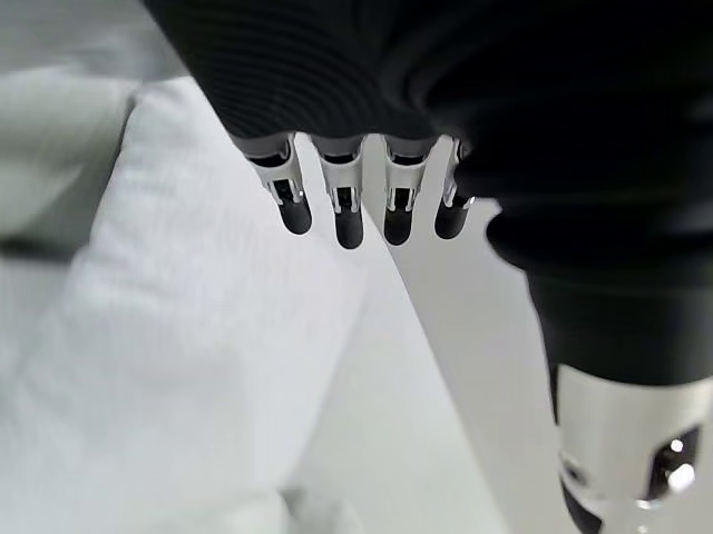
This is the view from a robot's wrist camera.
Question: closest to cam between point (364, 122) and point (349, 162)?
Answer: Point (364, 122) is nearer the lens.

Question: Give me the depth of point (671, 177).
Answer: 4.8 cm, roughly.

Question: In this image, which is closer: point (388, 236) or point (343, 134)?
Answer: Pretty sure it's point (343, 134).

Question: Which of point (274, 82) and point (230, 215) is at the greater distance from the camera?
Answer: It would be point (230, 215).

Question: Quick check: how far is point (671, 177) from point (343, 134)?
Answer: My estimate is 6.3 cm.

